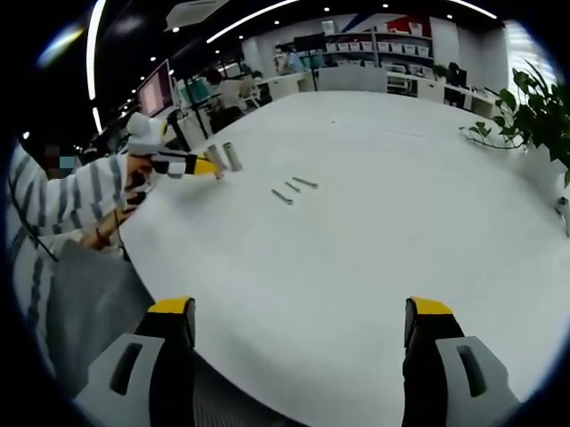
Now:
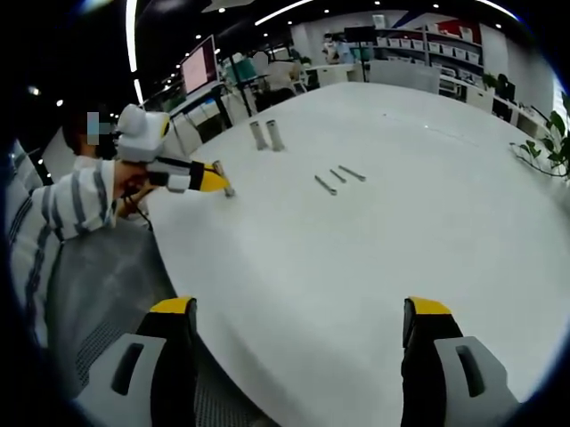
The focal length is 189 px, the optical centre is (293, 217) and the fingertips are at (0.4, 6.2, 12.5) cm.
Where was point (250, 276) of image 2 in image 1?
[225, 287]
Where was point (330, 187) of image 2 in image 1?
[286, 198]
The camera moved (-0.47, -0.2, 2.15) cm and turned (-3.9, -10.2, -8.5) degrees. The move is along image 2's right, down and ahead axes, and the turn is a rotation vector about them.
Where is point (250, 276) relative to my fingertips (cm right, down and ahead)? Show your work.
In image 1: (225, 287)
Lens distortion: too large to triangulate
Estimated depth ≈ 19.3 cm
Right of the camera ≈ -4.6 cm
Down from the camera ≈ 6.3 cm
Offset = (right, down, depth) - fingertips = (-4.6, 6.3, 19.3) - (0.4, 6.2, 12.5) = (-5.0, 0.1, 6.8) cm
Is that point where the fingertips would close? no
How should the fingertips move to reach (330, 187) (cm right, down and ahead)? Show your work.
In image 1: (286, 198)
Lens distortion: small
With the camera's turn undone = (286, 198) rotated by (3.9, 10.2, 8.5) degrees = (324, 186)
Parallax in x = 324 - 330 = -6 px, too small to triangulate
Estimated depth ≈ 25.6 cm
Right of the camera = (x - centre x) * depth / focal length = (330 - 293) * 25.6 / 189 = 5.0 cm
Down from the camera = (y - centre y) * depth / focal length = (187 - 217) * 25.6 / 189 = -4.1 cm
Offset = (right, down, depth) - fingertips = (5.0, -4.1, 25.6) - (0.4, 6.2, 12.5) = (4.6, -10.3, 13.1) cm
Is that point where the fingertips would close? no
